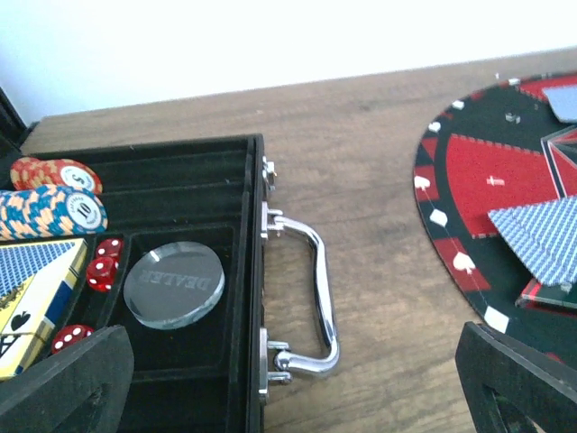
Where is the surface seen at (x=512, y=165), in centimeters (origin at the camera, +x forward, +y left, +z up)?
(29.4, -18.5, 4.5)

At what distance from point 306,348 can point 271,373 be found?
0.131ft

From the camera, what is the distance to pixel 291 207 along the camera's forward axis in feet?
0.916

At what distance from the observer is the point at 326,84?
0.444 m

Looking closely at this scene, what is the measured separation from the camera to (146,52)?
0.415 metres

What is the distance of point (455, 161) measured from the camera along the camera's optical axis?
0.304 meters

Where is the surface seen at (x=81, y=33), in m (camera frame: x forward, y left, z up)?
(0.389, 0.235, 0.207)

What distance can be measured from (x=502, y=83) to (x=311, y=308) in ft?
1.225

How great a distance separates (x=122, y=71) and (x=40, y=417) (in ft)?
1.481

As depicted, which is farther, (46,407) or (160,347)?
(160,347)

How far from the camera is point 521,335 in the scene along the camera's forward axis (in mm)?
188

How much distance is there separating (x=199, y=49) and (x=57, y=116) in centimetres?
19.3

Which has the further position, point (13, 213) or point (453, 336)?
point (13, 213)

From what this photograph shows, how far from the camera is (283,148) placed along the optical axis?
34.3cm

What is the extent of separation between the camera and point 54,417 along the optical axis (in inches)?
2.58

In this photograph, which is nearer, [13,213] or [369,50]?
[13,213]

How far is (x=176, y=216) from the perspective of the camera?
26.5 cm
